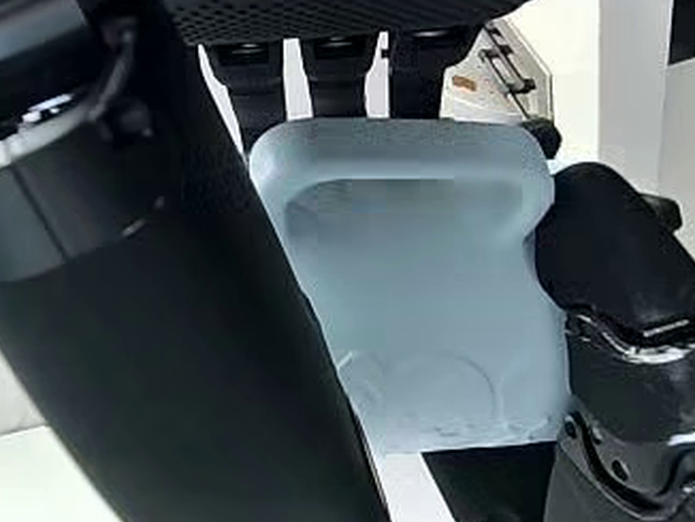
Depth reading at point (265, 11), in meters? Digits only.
0.083
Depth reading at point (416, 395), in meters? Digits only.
0.159
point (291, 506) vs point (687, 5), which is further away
point (687, 5)
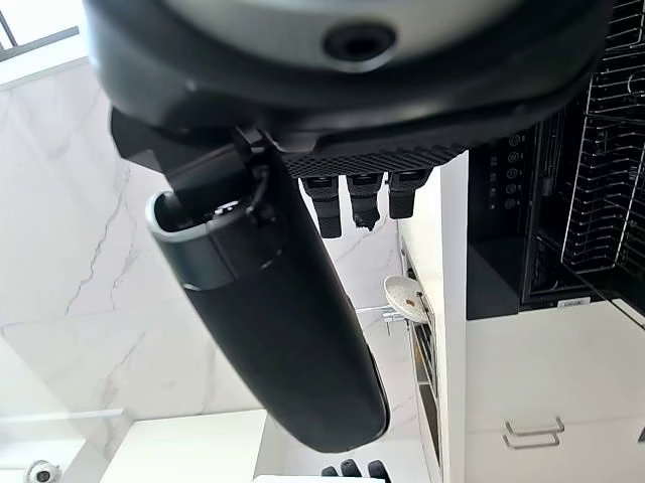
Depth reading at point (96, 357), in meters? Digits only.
1.258
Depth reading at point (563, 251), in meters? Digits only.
0.527
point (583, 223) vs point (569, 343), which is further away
point (569, 343)
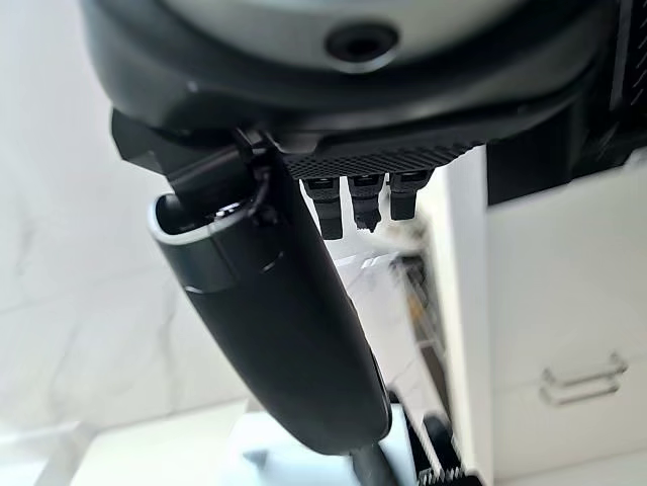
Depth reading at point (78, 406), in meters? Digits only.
1.093
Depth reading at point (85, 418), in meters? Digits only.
1.127
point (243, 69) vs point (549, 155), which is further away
point (549, 155)
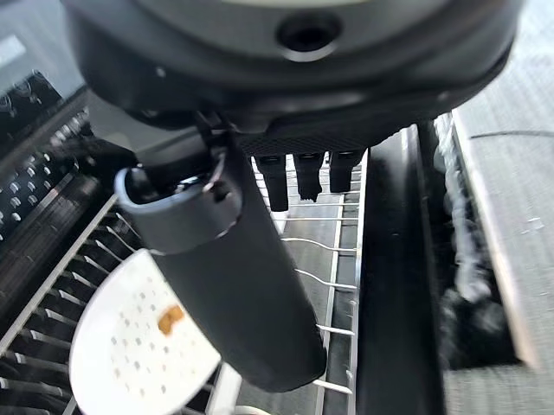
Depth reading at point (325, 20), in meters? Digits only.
0.044
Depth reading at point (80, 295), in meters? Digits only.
0.304
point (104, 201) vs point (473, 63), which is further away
point (104, 201)
